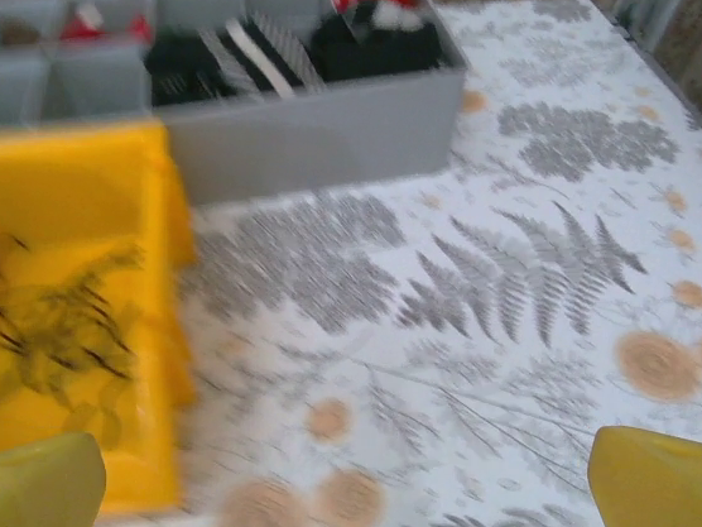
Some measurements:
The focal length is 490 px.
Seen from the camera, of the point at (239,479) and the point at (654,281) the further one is the point at (654,281).
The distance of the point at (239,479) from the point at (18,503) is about 0.168 m.
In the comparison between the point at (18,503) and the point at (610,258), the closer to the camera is the point at (18,503).
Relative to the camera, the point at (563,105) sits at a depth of 0.395 m.
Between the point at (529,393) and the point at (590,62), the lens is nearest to the point at (529,393).
